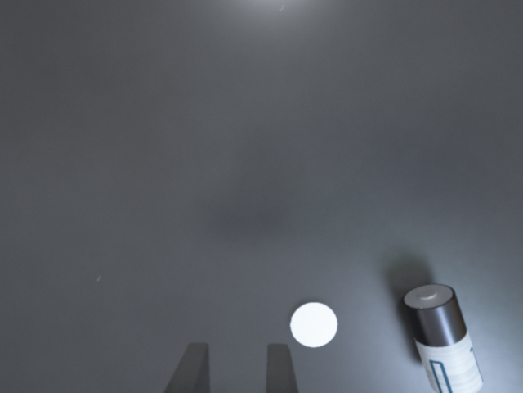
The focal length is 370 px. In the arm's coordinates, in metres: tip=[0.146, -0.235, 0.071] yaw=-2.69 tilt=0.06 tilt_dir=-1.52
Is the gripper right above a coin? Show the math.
Coin: pixel (313, 324)
Where the gripper would land: (250, 274)
Gap right in the picture ≈ 0.035 m
Gap up in the picture ≈ -0.028 m
Picture right, in the arm's axes = (cos(yaw), sin(yaw)) = (cos(-2.69), sin(-2.69)) = (-0.900, -0.436)
Picture up, in the arm's axes = (-sin(yaw), cos(yaw)) = (0.436, -0.900)
Move = gap right * picture right + gap up * picture up = 0.035 * (-0.900, -0.436) + (-0.028) * (0.436, -0.900) = (-0.044, 0.010) m
Goal = tip + move = (0.146, -0.235) + (-0.044, 0.010) = (0.102, -0.225) m
Length of the move = sqrt((-0.044)^2 + 0.010^2) = 0.045 m
Lined up (within 0.02 m)? 0.045 >= 0.02, so no
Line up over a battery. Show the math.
Battery: pixel (442, 339)
Where the gripper would land: (250, 274)
Gap right in the picture ≈ 0.095 m
Gap up in the picture ≈ -0.024 m
Picture right, in the arm's axes = (cos(yaw), sin(yaw)) = (cos(-2.69), sin(-2.69)) = (-0.900, -0.436)
Picture up, in the arm's axes = (-sin(yaw), cos(yaw)) = (0.436, -0.900)
Move = gap right * picture right + gap up * picture up = 0.095 * (-0.900, -0.436) + (-0.024) * (0.436, -0.900) = (-0.096, -0.020) m
Goal = tip + move = (0.146, -0.235) + (-0.096, -0.020) = (0.050, -0.255) m
Length of the move = sqrt((-0.096)^2 + (-0.020)^2) = 0.098 m
Lined up to begin with (within 0.02 m)? 0.098 >= 0.02, so no
